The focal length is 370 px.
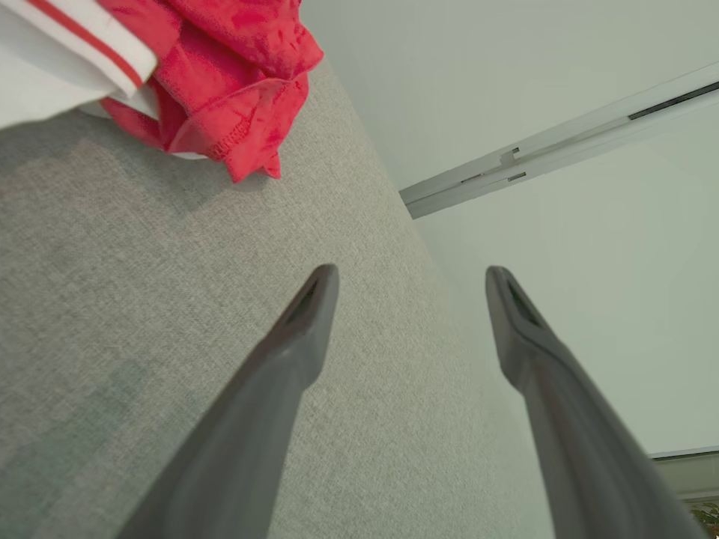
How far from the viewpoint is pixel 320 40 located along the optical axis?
2.095ft

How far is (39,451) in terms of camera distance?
117 mm

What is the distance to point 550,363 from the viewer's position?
0.070 m

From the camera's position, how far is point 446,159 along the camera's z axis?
0.696 meters

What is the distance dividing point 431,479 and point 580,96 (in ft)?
2.065

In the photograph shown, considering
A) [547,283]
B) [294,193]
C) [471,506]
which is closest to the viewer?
[294,193]

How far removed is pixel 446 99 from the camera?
63.5 cm

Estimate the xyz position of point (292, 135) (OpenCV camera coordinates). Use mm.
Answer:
(-47, -96, 263)

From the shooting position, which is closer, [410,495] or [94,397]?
[94,397]

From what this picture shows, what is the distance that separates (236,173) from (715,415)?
51.39 inches

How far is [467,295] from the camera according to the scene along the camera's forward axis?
33.49 inches

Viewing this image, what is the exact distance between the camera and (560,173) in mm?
650

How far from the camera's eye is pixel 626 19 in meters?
0.494

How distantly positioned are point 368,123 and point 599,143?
1.401 feet

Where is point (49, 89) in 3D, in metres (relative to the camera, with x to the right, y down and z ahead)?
(-0.087, -0.050, 0.105)

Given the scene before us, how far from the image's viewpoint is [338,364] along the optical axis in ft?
0.769

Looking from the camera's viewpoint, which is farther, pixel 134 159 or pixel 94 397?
pixel 134 159

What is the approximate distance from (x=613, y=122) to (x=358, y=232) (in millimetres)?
572

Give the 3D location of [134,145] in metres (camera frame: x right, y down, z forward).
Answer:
(-0.096, -0.053, 0.163)

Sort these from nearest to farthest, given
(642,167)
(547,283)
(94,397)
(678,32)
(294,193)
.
(94,397)
(294,193)
(678,32)
(642,167)
(547,283)

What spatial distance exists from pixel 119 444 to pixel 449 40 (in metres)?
0.676

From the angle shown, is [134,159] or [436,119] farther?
[436,119]

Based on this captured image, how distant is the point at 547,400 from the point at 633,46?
0.708 m
